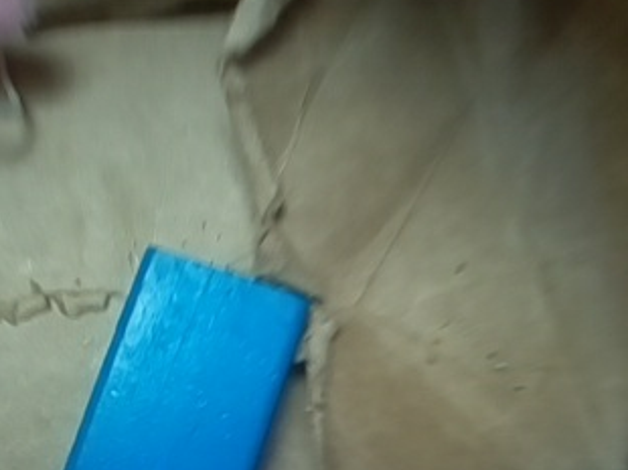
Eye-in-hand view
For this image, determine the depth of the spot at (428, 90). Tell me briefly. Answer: The camera is 5.4 inches from the spot at (428, 90).
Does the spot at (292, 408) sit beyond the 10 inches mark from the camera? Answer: no
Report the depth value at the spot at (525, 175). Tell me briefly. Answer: The depth is 5.4 inches.
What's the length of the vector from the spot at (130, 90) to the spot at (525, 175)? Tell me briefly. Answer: It's about 3.1 inches.
